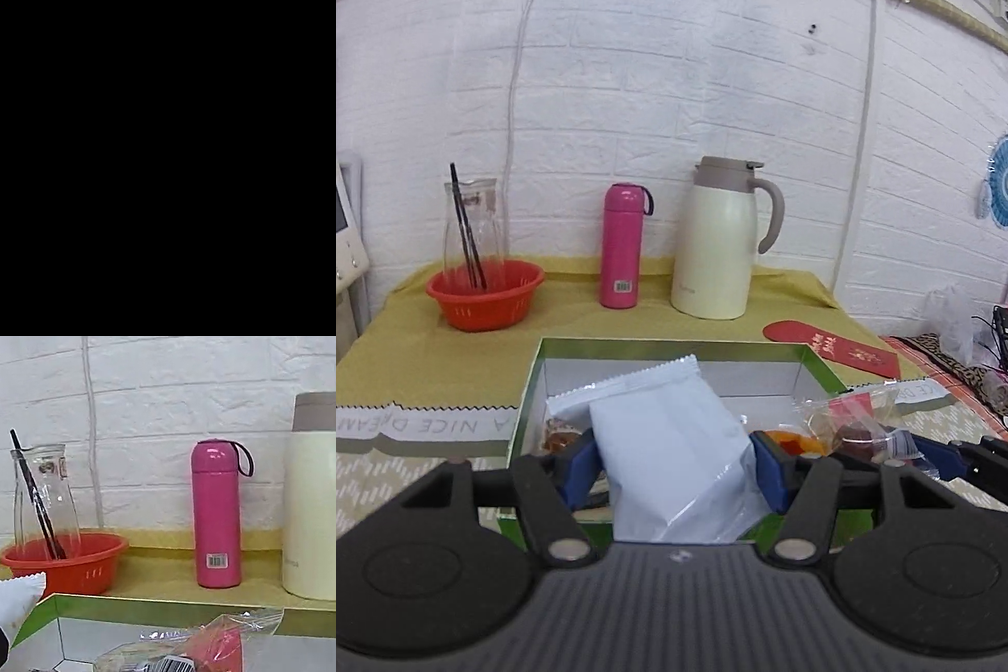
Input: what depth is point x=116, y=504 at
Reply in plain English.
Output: Around 753 mm.
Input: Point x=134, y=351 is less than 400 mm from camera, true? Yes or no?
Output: no
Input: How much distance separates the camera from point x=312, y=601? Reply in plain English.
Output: Its depth is about 570 mm.
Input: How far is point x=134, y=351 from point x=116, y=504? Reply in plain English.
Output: Roughly 242 mm.
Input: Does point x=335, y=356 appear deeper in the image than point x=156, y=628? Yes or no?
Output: yes
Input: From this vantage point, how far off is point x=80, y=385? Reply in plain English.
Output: About 739 mm.
